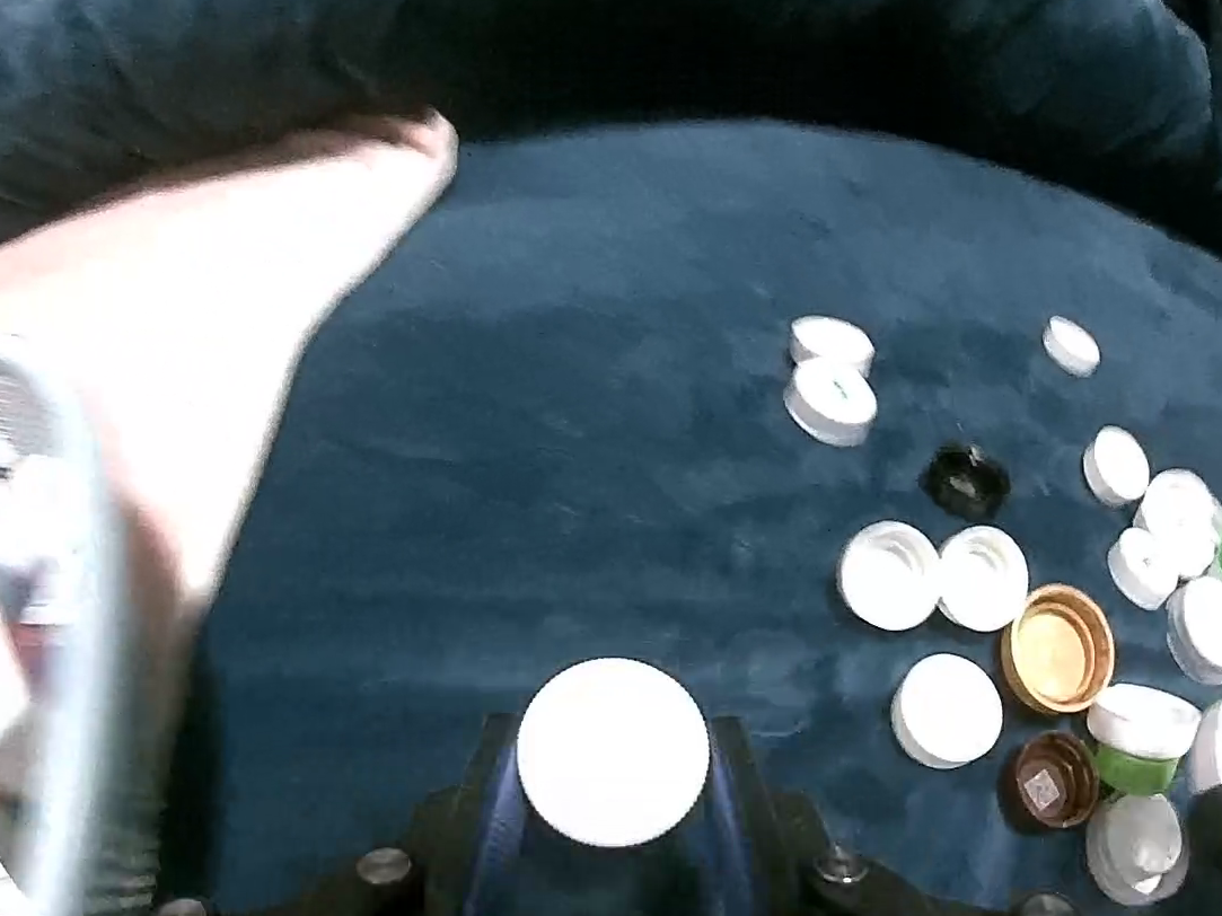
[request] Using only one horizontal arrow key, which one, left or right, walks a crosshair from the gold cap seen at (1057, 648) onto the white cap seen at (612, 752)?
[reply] Left.
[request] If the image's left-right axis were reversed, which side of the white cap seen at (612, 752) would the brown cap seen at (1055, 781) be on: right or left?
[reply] Left.
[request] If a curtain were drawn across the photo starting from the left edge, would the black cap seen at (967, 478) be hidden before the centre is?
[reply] No.
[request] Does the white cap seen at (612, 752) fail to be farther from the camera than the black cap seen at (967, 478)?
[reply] Yes.
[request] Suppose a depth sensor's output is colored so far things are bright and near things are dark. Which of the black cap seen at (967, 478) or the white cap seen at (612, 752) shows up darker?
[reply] The white cap.
